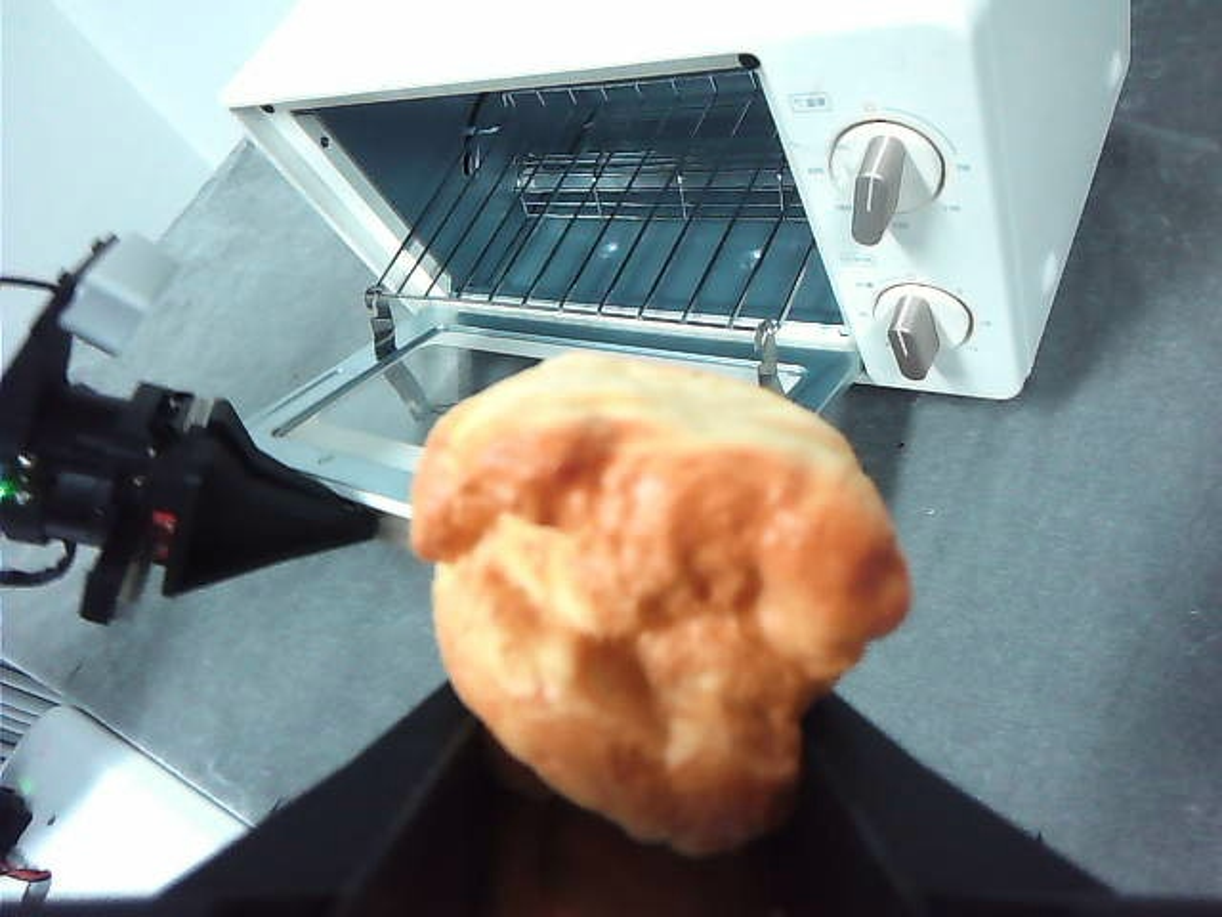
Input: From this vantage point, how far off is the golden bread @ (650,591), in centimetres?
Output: 7.7 centimetres
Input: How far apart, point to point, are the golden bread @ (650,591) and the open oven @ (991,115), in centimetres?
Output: 23.1 centimetres
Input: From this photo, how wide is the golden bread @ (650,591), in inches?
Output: 1.8 inches
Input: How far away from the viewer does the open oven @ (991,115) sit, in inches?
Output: 9.9 inches
